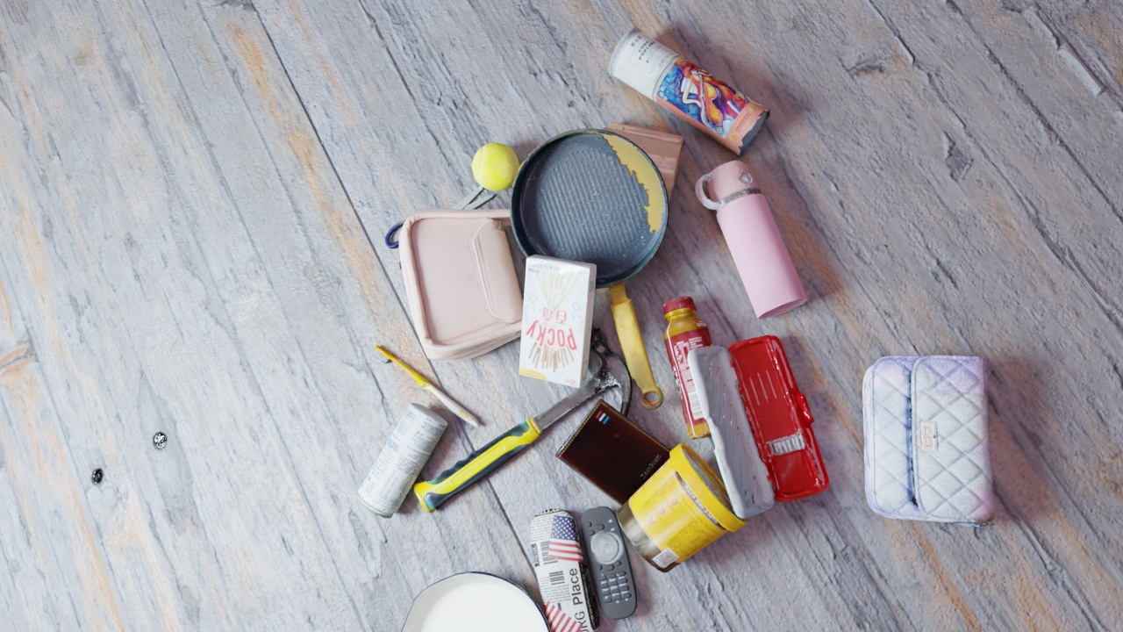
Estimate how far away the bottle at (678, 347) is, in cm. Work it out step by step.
Opposite edges: (676, 298), (708, 436)
Real span across the view ≈ 17.8 cm
Span in the image = sqrt((708 - 676)^2 + (436 - 298)^2) = 142 px
Focal length ≈ 810 px
Distance = focal length * real span / span in the image = 810 * 17.8 / 142 = 101.5 cm
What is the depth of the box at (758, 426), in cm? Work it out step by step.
Opposite edges: (737, 342), (788, 501)
Real span across the view ≈ 19.9 cm
Span in the image = sqrt((788 - 737)^2 + (501 - 342)^2) = 167 px
Distance = focal length * real span / span in the image = 810 * 19.9 / 167 = 96.5 cm
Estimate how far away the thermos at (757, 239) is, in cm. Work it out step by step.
Opposite edges: (715, 167), (787, 312)
Real span across the view ≈ 20.3 cm
Span in the image = sqrt((787 - 715)^2 + (312 - 167)^2) = 162 px
Distance = focal length * real span / span in the image = 810 * 20.3 / 162 = 101.5 cm
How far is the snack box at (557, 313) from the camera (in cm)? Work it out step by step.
Opposite edges: (561, 259), (552, 382)
Real span across the view ≈ 15.4 cm
Span in the image = sqrt((561 - 552)^2 + (382 - 259)^2) = 123 px
Distance = focal length * real span / span in the image = 810 * 15.4 / 123 = 101.4 cm
